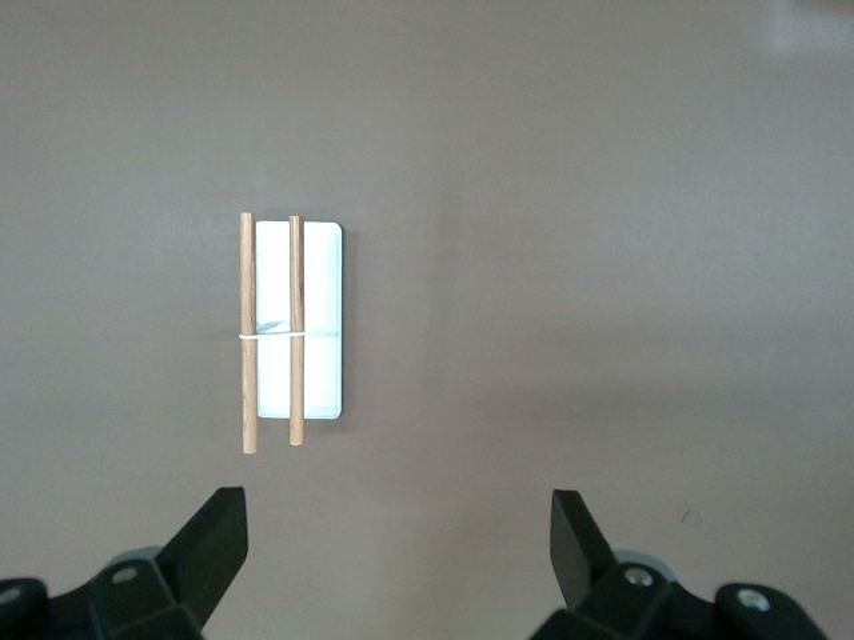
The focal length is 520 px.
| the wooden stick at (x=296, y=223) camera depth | 20.4 inches. |
